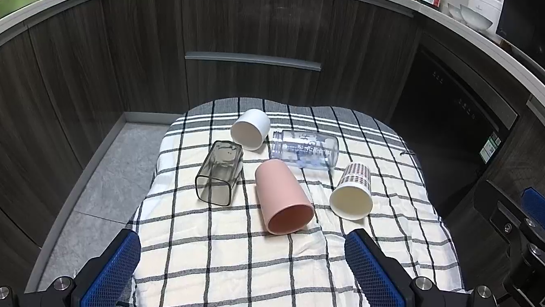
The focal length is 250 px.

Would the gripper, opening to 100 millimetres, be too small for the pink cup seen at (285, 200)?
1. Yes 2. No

2. No

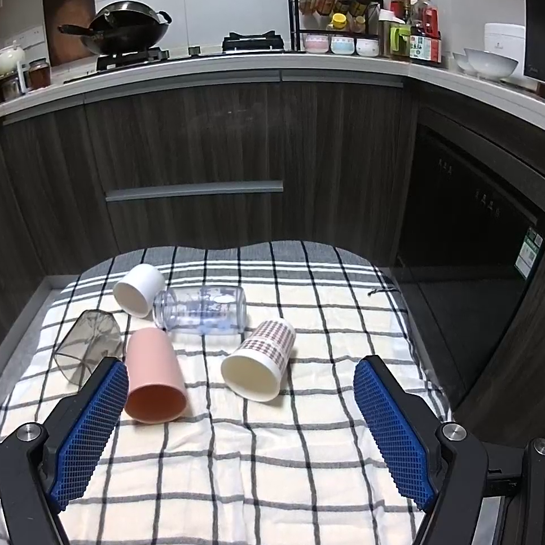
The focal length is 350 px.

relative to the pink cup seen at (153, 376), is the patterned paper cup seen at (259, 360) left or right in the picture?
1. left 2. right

2. right

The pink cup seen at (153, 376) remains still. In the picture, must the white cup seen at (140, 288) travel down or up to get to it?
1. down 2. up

1. down

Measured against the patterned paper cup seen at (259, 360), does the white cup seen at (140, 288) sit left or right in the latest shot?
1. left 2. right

1. left

